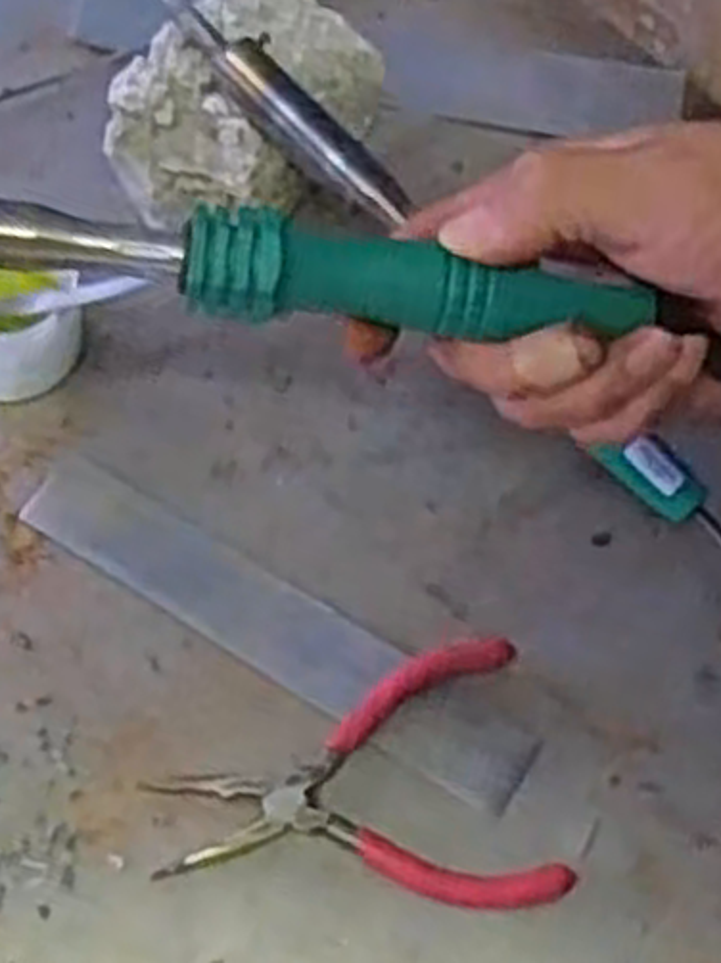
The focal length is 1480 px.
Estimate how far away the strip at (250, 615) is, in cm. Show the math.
Edge pixels: (44, 482), (521, 782)
Actual span across the view ≈ 22.3 cm
Span in the image = sqrt((521 - 44)^2 + (782 - 482)^2) = 563 px
Depth = focal length * actual span / span in the image = 1480 * 22.3 / 563 = 58.6 cm
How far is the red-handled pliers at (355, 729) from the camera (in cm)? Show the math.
Edge pixels: (153, 873), (577, 873)
Actual span across the view ≈ 15.7 cm
Span in the image = 577 - 153 = 424 px
Depth = focal length * actual span / span in the image = 1480 * 15.7 / 424 = 54.8 cm
